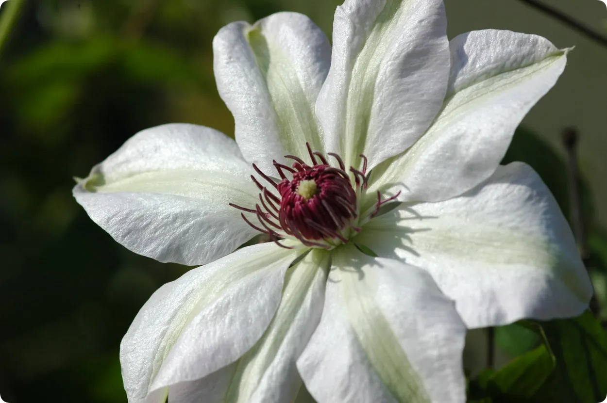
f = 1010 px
- Please work out how wide the flower center disc is. Reply in plain English.
- A gripper closing on the flower center disc needs an opening of about 21 mm.
- I need the length of the dark red stamen cluster at (x=309, y=205). Reply in plain English.
- The actual length of the dark red stamen cluster at (x=309, y=205) is close to 43 mm.
- Depth reading at the dark green leaf at (x=522, y=376)? Reply in plain English.
- The camera is separated from the dark green leaf at (x=522, y=376) by 282 mm.
- What's the grasp width for the white flower petal at (x=491, y=249)? Reply in plain English.
- The physical width of the white flower petal at (x=491, y=249) comes out to 41 mm.
